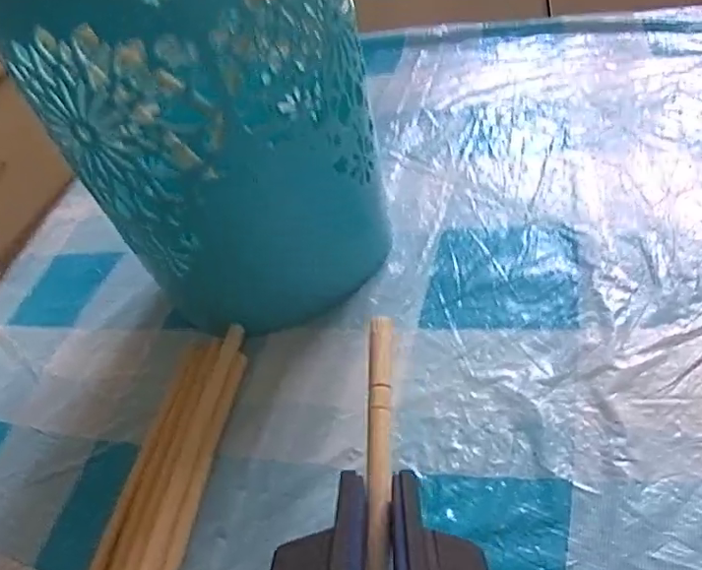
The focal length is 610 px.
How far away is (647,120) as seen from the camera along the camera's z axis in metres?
0.269

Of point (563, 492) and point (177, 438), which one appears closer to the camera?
point (563, 492)

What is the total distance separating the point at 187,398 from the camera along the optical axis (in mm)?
210

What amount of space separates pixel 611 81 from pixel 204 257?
0.806 feet

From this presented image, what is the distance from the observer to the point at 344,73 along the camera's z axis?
0.628 ft

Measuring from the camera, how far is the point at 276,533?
161 millimetres

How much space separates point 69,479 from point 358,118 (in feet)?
0.544

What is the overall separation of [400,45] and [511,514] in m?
0.348

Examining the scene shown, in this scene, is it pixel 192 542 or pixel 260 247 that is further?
pixel 260 247

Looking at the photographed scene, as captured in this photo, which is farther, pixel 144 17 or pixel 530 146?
pixel 530 146

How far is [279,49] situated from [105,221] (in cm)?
21.1

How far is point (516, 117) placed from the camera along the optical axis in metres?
0.299

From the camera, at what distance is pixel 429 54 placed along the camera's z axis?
0.384 meters

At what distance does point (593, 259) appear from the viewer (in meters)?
0.209

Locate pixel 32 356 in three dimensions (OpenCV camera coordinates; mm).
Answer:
(-152, 31, 260)

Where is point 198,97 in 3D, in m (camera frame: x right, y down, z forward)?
(-0.043, -0.053, 0.161)

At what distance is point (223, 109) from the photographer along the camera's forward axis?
0.545ft

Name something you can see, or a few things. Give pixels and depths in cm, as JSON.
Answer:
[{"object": "single chopstick", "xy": [380, 394], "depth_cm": 14.6}, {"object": "cup", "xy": [193, 108], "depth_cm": 16.2}, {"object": "small table", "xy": [675, 295], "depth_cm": 18.5}]
